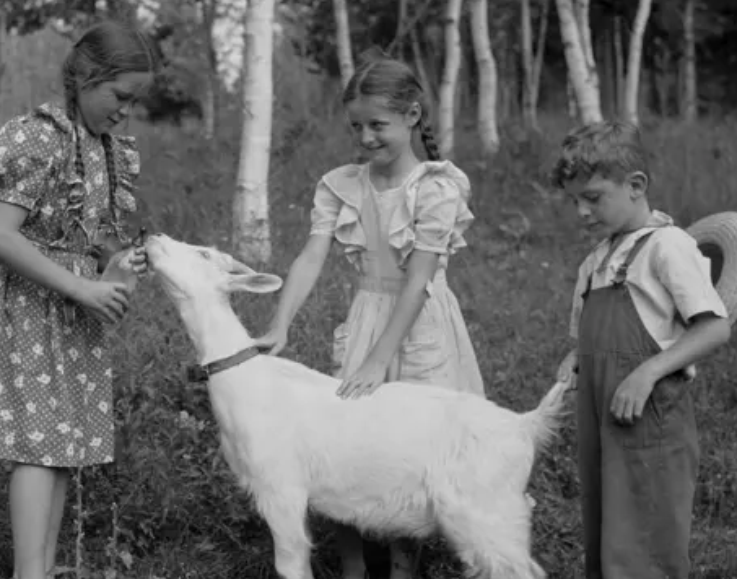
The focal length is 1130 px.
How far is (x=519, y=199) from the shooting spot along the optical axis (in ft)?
34.3

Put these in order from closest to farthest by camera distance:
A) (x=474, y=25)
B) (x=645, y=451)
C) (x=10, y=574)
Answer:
(x=645, y=451) → (x=10, y=574) → (x=474, y=25)

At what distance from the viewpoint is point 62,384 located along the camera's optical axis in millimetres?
3913

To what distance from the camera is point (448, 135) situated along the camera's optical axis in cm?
1187

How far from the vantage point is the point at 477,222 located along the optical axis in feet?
31.9

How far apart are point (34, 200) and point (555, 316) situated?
179 inches

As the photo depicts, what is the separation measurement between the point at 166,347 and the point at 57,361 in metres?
1.85

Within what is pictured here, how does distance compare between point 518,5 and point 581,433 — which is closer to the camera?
point 581,433

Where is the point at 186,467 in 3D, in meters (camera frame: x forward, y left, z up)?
(4.94, 0.80, -0.79)

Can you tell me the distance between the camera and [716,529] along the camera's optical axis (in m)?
5.14

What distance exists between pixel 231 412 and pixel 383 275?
794mm

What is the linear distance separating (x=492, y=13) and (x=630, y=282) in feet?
59.2

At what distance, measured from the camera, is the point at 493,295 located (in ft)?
25.8

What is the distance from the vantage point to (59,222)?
3902mm

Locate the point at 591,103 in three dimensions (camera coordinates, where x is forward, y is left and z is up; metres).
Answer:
(11.65, -2.27, 1.90)

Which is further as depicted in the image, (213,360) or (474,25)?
(474,25)

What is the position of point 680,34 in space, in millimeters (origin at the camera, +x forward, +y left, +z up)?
(23068, -6284, 5132)

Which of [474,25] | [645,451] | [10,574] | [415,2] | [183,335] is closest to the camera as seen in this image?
[645,451]

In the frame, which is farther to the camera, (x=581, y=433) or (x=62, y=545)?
(x=62, y=545)

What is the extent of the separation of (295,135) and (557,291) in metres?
3.95

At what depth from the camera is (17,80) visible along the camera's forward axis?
35.4 metres

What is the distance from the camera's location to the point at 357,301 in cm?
429

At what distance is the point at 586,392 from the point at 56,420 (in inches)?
71.4
